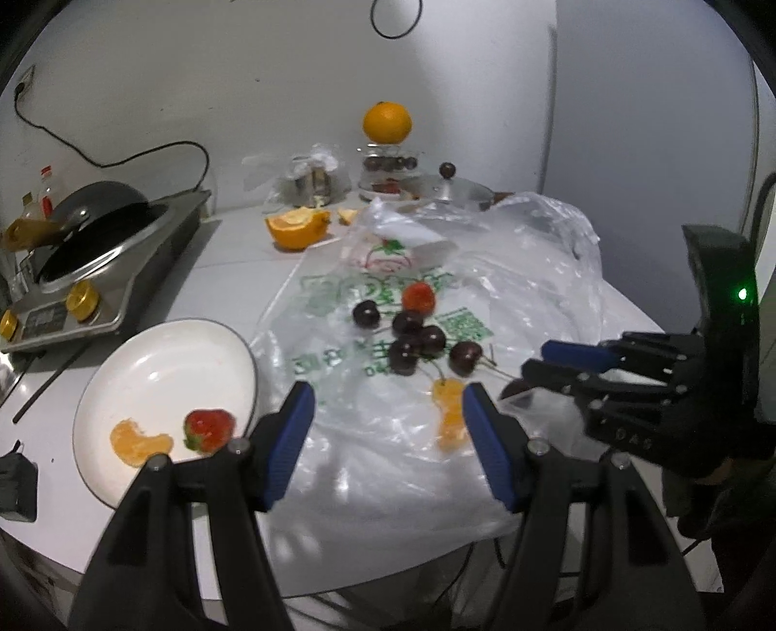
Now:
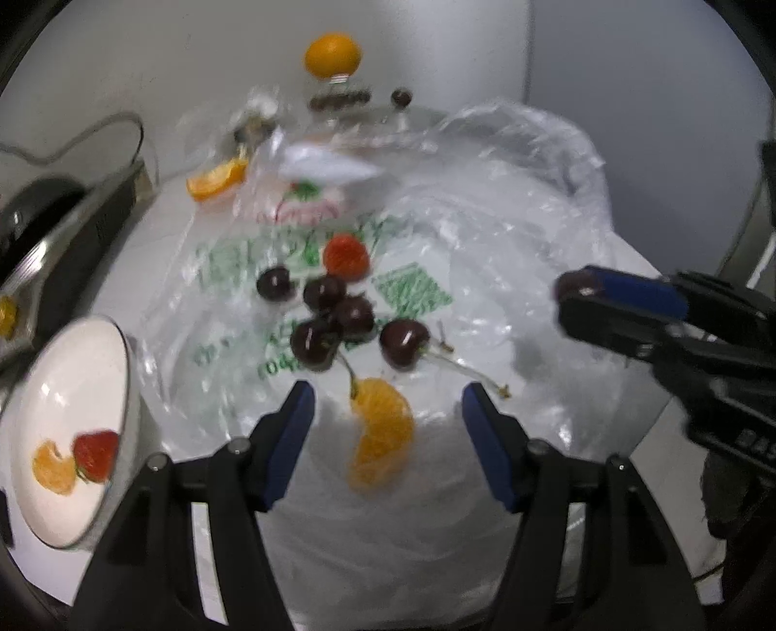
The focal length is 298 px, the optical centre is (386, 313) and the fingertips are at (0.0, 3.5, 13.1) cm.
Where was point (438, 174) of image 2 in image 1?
[485, 243]
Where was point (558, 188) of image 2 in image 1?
[568, 256]
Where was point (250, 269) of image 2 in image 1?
[339, 301]
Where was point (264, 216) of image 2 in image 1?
[358, 262]
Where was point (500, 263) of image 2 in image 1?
[527, 308]
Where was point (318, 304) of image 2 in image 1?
[404, 330]
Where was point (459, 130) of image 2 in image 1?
[502, 212]
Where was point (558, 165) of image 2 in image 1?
[569, 240]
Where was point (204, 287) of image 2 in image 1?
[302, 311]
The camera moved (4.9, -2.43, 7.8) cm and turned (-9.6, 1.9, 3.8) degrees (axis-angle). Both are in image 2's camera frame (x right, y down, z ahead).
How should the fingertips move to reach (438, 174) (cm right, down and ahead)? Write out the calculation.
Match in image 1: (485, 243)
Lens distortion: too large to triangulate
Estimated depth ≈ 20.2 cm
Right of the camera ≈ 3.9 cm
Down from the camera ≈ -10.3 cm
Offset = (right, down, depth) - fingertips = (3.9, -10.3, 20.2) - (0.0, 3.5, 13.1) = (3.9, -13.8, 7.1) cm
Between the fingers? no
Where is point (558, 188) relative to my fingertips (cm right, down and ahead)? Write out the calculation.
Match in image 1: (568, 256)
Lens distortion: too large to triangulate
Estimated depth ≈ 17.7 cm
Right of the camera ≈ 12.6 cm
Down from the camera ≈ -9.1 cm
Offset = (right, down, depth) - fingertips = (12.6, -9.1, 17.7) - (0.0, 3.5, 13.1) = (12.6, -12.6, 4.6) cm
Between the fingers? no
